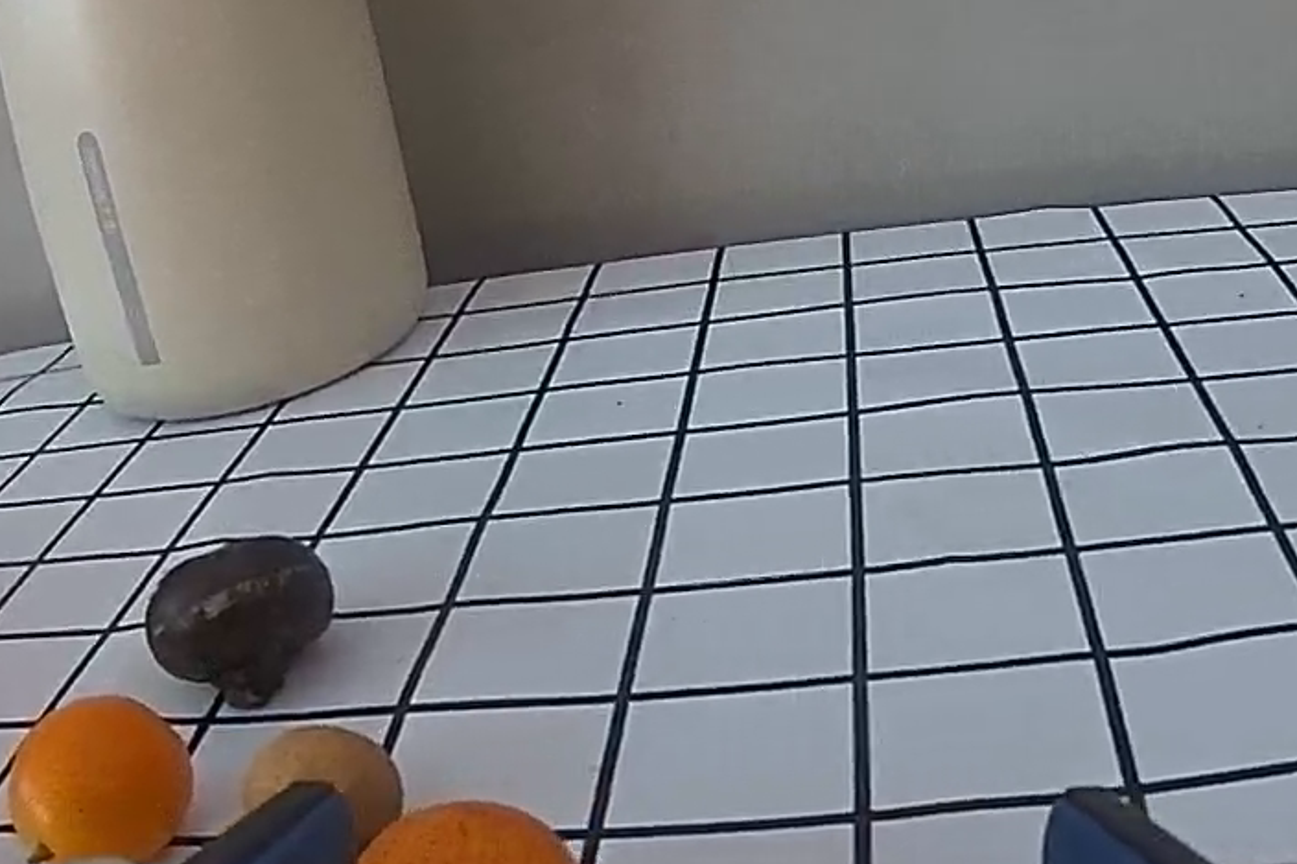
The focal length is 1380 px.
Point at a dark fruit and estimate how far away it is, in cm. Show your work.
Location: (229, 623)
Edge pixels: (179, 564), (297, 656)
Size in pixels = √((297 - 179)² + (656 - 564)²) = 150 px
Physical size ≈ 3.2 cm
Depth = focal length · physical size / size in pixels = 1380 · 3.2 / 150 = 29.4 cm
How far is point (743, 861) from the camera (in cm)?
22.0
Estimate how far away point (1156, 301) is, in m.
0.40
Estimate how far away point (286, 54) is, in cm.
40.1
